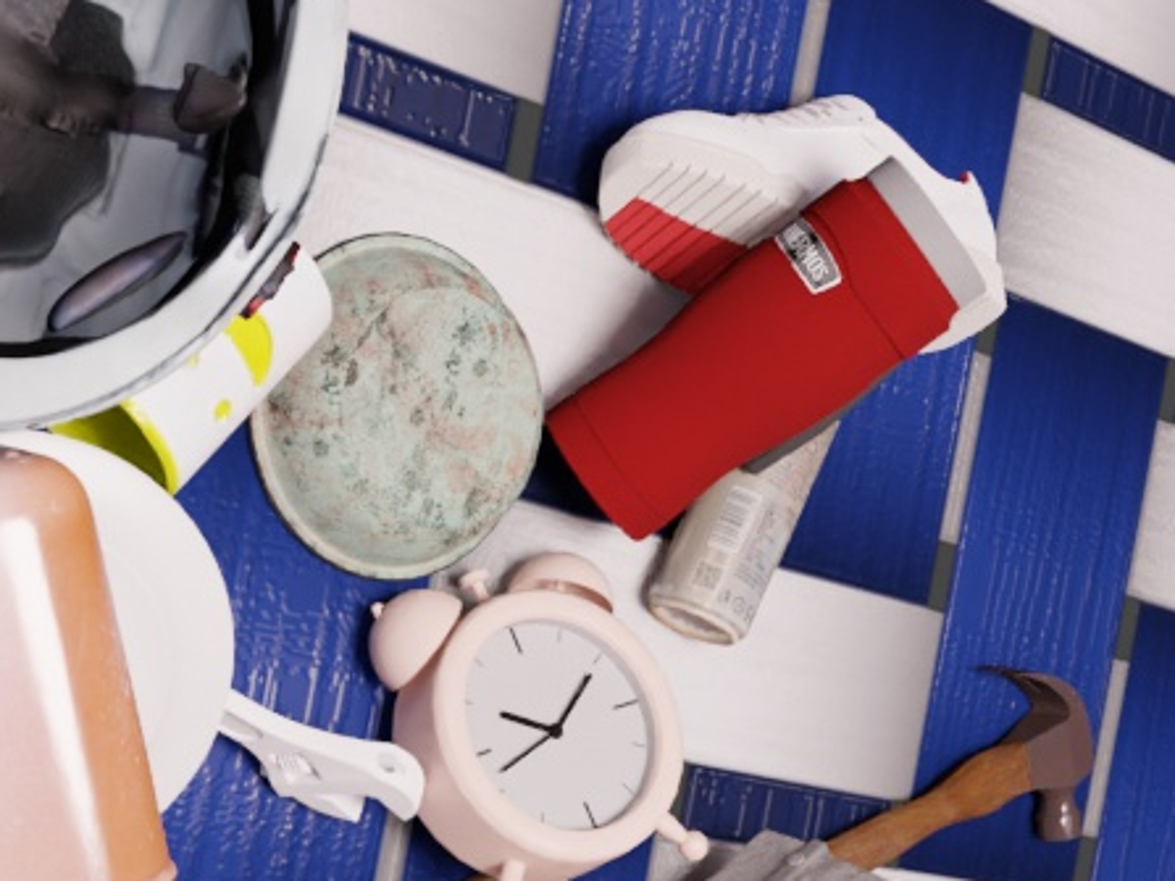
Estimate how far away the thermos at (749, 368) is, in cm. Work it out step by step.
Edge pixels: (565, 466), (982, 205)
Physical size across the line of sight ≈ 23.0 cm
Apparent size = √((982 - 565)² + (466 - 205)²) = 492 px
Focal length ≈ 2410 px
Distance = focal length × physical size / apparent size = 2410 × 23.0 / 492 = 112.7 cm
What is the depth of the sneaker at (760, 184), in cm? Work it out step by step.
Edge pixels: (601, 169), (1003, 274)
Physical size across the line of sight ≈ 20.6 cm
Apparent size = √((1003 - 601)² + (274 - 169)²) = 415 px
Distance = focal length × physical size / apparent size = 2410 × 20.6 / 415 = 119.6 cm
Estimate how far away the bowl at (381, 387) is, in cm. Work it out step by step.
Edge pixels: (396, 233), (396, 583)
Physical size across the line of sight ≈ 15.7 cm
Apparent size = 583 - 233 = 350 px
Distance = focal length × physical size / apparent size = 2410 × 15.7 / 350 = 108.1 cm
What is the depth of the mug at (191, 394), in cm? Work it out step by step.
Edge pixels: (72, 439), (314, 262)
Physical size across the line of sight ≈ 12.3 cm
Apparent size = √((314 - 72)² + (439 - 262)²) = 300 px
Distance = focal length × physical size / apparent size = 2410 × 12.3 / 300 = 98.8 cm
